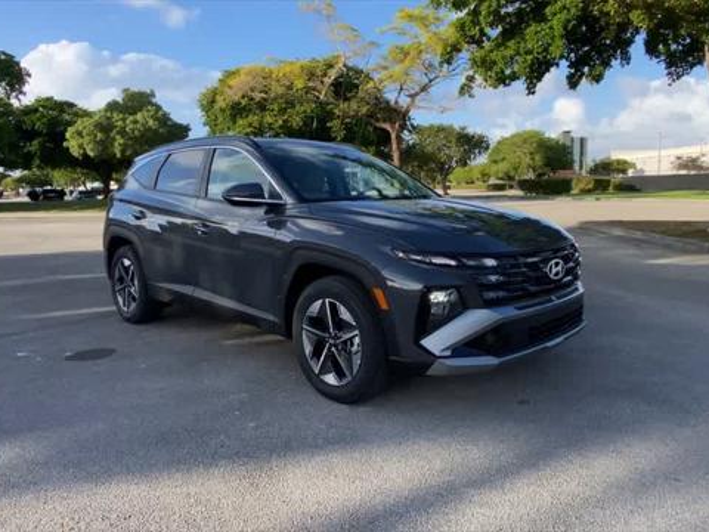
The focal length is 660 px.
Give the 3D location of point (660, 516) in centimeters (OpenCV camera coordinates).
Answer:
(137, 112, 299)

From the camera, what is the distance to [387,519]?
297 centimetres

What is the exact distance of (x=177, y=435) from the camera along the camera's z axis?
152 inches

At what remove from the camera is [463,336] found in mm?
3748

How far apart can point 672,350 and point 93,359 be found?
4765mm

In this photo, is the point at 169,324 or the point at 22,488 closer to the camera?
the point at 22,488

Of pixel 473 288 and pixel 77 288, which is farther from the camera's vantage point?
pixel 77 288

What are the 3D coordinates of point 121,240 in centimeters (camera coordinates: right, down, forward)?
(-236, -26, 665)

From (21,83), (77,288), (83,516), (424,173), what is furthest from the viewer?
(424,173)

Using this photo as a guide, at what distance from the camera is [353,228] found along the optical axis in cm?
411

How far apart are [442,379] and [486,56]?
35.4ft

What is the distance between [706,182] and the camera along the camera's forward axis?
52672 mm

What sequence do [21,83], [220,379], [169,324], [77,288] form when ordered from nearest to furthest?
[220,379] → [169,324] → [77,288] → [21,83]

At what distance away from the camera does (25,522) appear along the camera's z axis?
2.95m

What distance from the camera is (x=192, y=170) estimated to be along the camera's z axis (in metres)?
5.64

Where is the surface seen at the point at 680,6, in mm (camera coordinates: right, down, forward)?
(5129, -4086, 10556)

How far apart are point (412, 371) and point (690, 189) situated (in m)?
55.6

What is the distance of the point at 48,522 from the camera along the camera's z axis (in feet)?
9.67

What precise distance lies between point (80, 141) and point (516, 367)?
4782 cm

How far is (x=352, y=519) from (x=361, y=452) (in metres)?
0.67

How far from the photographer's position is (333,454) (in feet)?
11.9

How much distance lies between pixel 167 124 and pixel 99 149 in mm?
5070

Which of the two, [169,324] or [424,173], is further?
[424,173]
